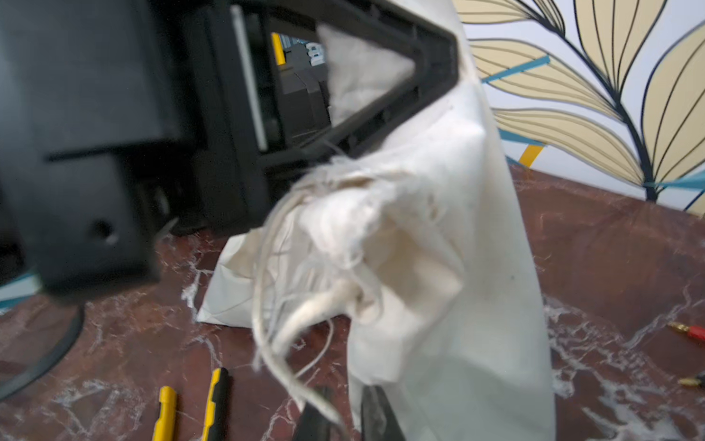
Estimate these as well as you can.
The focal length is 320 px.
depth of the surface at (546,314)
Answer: 32.1 cm.
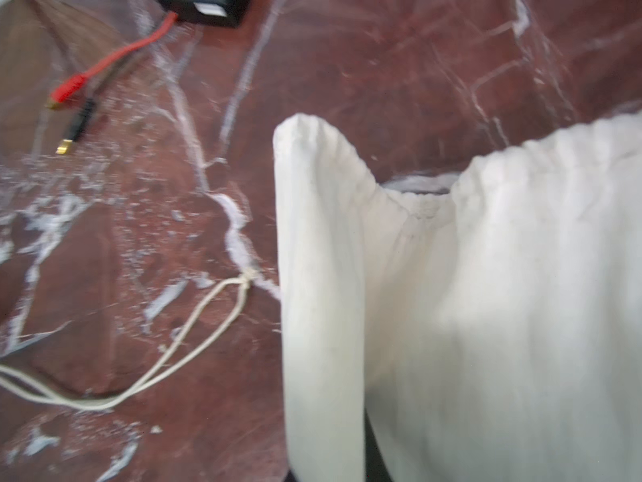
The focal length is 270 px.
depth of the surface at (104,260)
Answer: 19.7 cm.
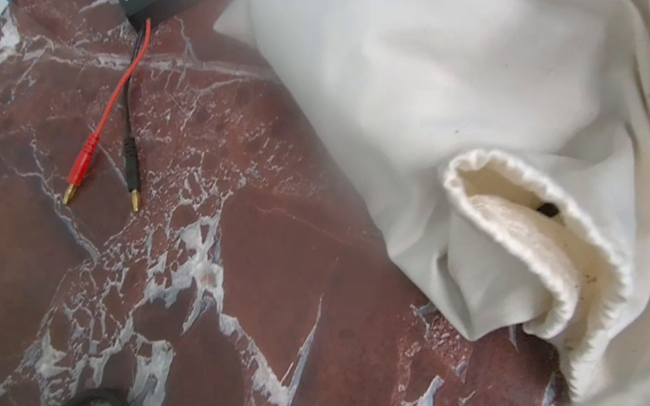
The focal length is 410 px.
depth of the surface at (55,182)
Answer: 26.1 cm.
